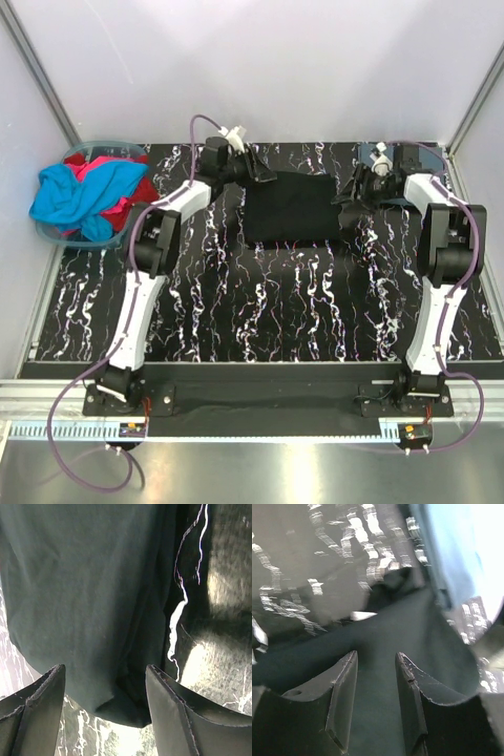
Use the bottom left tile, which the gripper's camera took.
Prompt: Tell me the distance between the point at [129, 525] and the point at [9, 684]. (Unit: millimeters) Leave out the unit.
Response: 474

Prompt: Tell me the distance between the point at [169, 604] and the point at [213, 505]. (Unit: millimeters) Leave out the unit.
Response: 67

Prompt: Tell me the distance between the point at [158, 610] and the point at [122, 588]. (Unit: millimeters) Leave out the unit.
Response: 33

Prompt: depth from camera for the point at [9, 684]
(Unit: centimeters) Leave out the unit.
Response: 50.3

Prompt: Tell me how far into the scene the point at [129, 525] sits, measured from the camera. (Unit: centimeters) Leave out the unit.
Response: 15.1

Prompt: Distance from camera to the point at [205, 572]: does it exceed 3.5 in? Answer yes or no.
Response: yes

